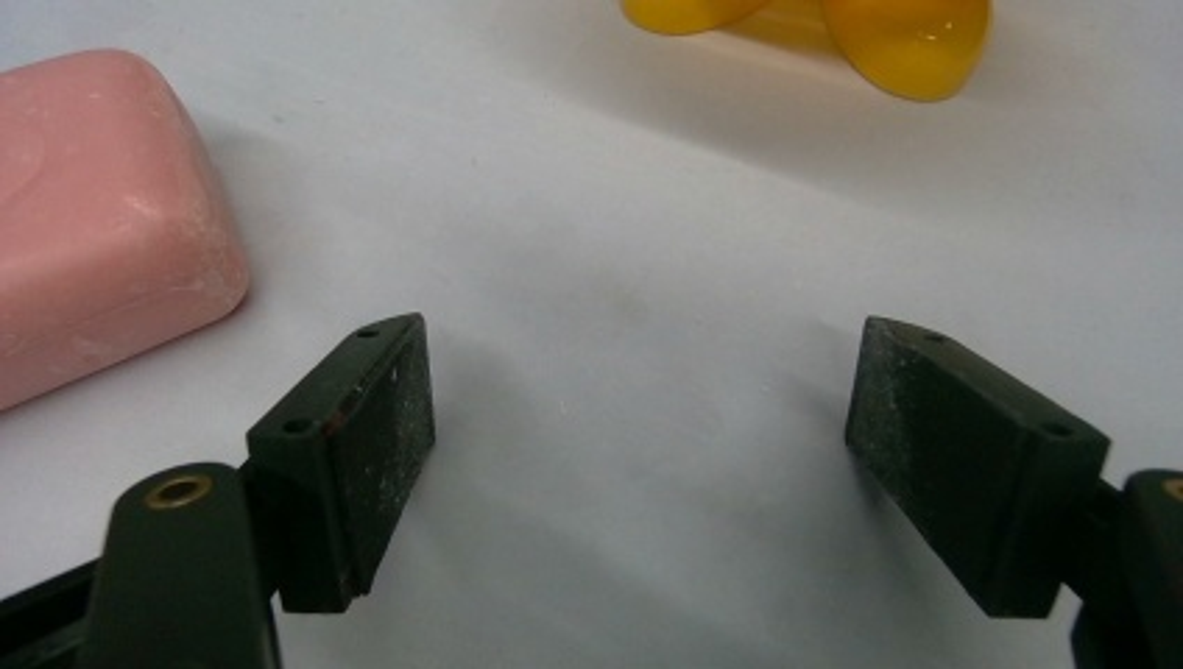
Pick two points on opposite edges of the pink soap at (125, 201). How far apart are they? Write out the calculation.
Real size ≈ 5.6 cm
Edges: (125, 54), (125, 360)
Size in the image = 360 - 54 = 306 px
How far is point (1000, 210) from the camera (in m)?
0.127
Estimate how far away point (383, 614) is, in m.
0.091
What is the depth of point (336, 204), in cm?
12.8
